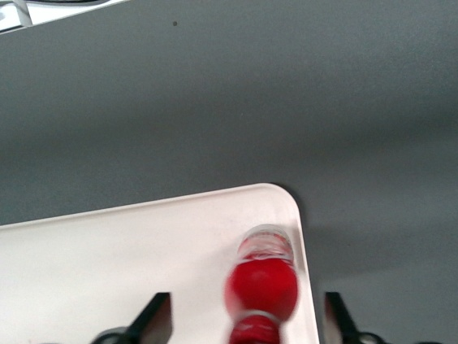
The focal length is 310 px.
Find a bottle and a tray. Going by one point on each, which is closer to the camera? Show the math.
Bottle: at (261, 292), depth ≈ 15.9 cm
Tray: at (79, 274), depth ≈ 32.2 cm
Depths: 15.9 < 32.2
Answer: bottle
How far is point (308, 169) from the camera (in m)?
0.307
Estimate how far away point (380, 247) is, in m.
0.310
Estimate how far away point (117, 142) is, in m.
0.311
